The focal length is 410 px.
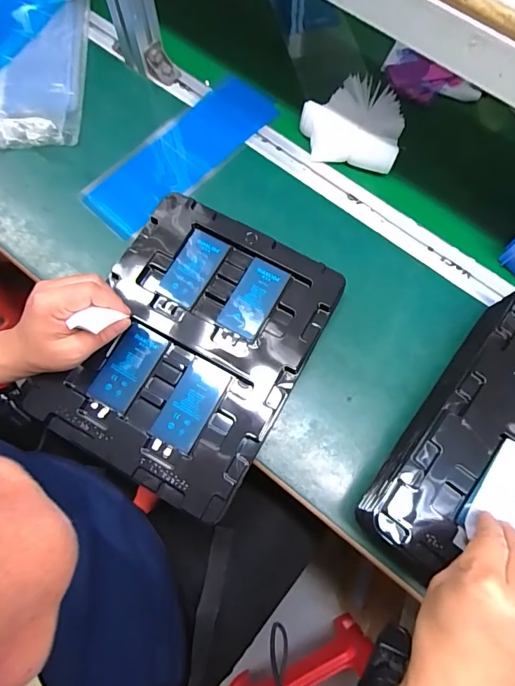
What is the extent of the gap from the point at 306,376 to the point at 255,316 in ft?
0.284

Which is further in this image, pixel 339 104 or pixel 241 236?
pixel 339 104

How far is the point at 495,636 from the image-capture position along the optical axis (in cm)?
24.6

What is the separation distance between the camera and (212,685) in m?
0.498

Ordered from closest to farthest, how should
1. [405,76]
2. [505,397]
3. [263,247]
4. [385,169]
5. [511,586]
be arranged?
[511,586] → [505,397] → [263,247] → [385,169] → [405,76]

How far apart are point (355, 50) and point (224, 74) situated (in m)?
0.225

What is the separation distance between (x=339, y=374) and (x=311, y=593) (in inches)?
33.59

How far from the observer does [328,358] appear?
0.448m

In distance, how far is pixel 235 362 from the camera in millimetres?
408

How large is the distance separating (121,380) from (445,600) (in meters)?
0.316

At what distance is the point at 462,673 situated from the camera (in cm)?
25.3

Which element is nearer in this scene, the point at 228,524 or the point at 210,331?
the point at 210,331

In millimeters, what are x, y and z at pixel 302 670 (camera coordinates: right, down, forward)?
(93, 677, 852)

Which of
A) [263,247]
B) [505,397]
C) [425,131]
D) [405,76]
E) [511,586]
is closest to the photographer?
[511,586]

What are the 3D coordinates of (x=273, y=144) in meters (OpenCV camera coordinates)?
(0.021, -0.256, 0.533)

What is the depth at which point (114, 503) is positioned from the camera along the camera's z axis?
1.309 feet

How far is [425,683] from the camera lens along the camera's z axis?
260 mm

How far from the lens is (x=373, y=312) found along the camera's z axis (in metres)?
0.466

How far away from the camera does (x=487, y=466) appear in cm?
34.9

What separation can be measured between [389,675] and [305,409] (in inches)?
8.73

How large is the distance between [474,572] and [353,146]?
0.446 m

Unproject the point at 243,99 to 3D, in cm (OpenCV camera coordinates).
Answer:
(-1.9, -31.7, 53.8)

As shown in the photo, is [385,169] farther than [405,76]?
No
